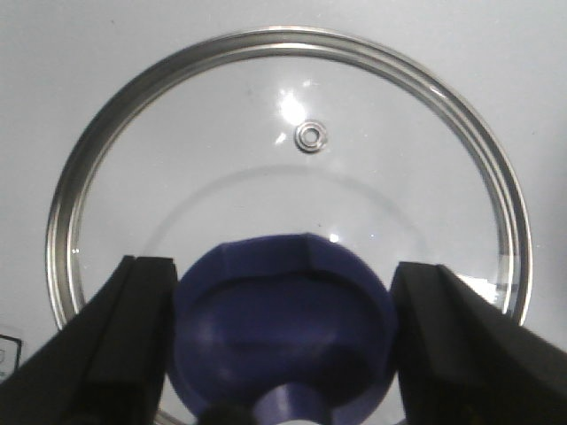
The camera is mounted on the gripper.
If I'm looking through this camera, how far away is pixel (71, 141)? 0.229 m
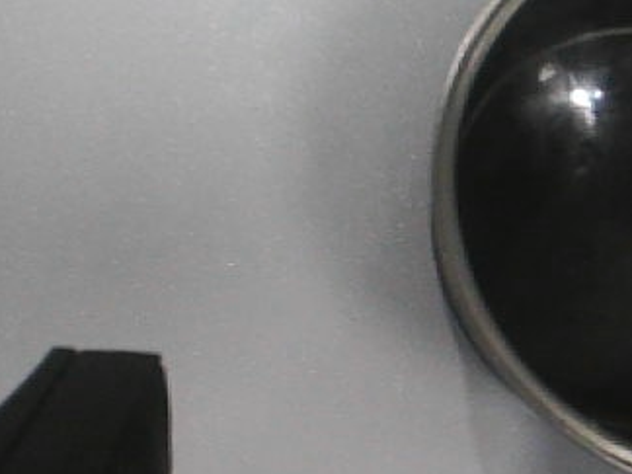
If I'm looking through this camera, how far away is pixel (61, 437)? 0.097 m
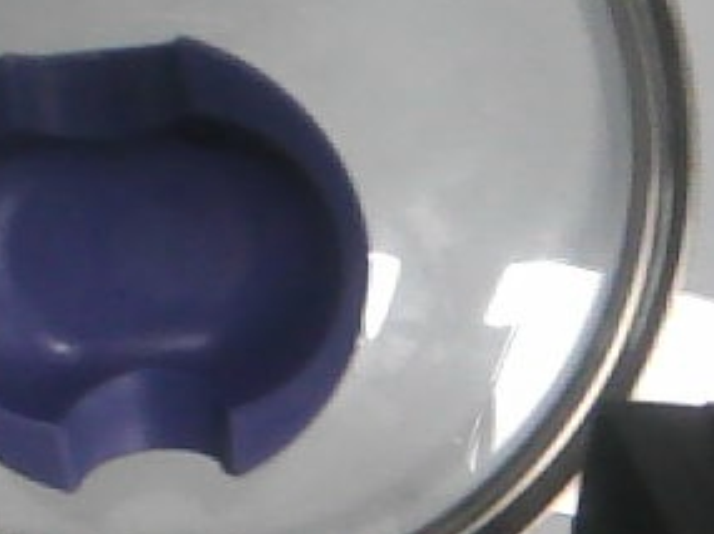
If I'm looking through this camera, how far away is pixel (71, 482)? 0.154 m
